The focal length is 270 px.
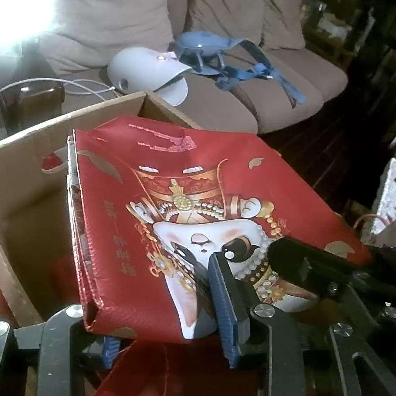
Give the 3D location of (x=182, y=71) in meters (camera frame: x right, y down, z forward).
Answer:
(-0.033, -0.312, 0.607)

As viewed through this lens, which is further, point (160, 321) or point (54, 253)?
point (54, 253)

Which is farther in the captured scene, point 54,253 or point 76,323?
point 54,253

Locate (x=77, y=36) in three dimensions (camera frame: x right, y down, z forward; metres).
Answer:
(-0.331, -0.461, 0.603)

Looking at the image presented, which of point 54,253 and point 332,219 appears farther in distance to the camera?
point 54,253

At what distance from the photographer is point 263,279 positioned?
0.131 m

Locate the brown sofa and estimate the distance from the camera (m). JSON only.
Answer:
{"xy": [127, 21], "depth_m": 0.698}

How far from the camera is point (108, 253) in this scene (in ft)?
0.306

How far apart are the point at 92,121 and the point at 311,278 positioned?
0.272m

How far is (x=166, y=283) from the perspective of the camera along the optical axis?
0.100 metres

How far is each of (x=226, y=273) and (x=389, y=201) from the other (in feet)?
3.004

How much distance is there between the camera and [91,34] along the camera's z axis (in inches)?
24.78

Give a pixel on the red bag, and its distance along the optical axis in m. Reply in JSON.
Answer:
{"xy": [194, 225], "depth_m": 0.150}

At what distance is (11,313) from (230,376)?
180 mm

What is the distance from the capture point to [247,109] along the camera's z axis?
83.0 cm

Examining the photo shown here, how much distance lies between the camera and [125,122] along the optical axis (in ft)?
0.666

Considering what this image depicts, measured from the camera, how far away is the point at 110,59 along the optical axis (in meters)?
0.705

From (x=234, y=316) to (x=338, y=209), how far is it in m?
1.411

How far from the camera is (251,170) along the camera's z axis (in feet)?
0.616
